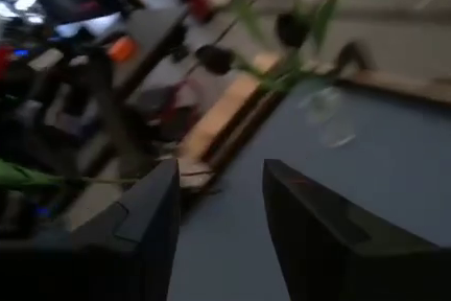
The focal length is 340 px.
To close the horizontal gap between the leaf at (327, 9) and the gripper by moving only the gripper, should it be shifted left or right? Right.
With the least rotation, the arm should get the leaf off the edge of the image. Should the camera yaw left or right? Left.
